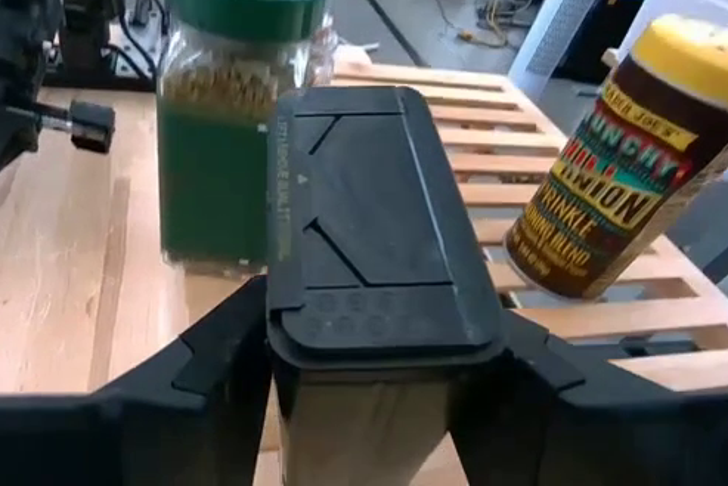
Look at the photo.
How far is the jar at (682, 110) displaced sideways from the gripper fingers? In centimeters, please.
Right: 11.5 cm.
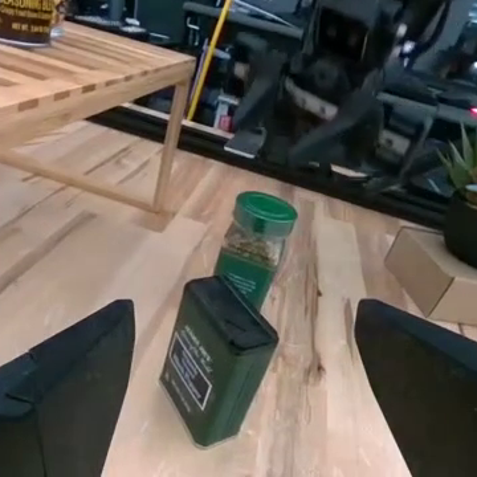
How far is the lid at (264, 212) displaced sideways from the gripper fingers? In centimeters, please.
Right: 3.7 cm.
